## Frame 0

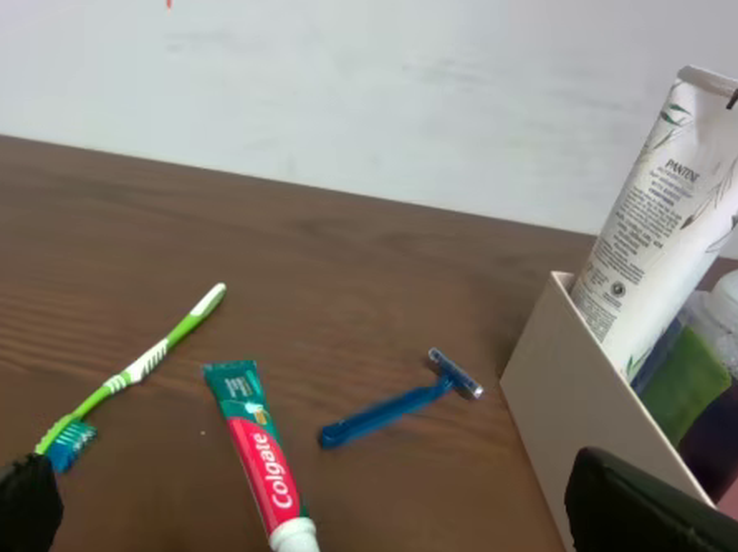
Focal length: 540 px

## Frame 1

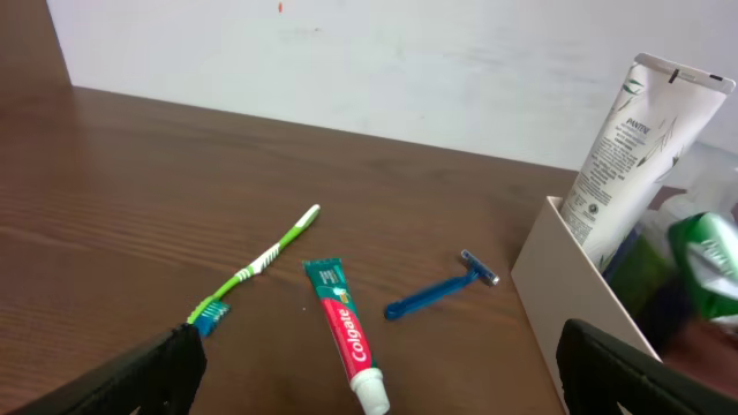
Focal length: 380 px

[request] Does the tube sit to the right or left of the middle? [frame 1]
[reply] Right.
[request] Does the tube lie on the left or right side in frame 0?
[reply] Left.
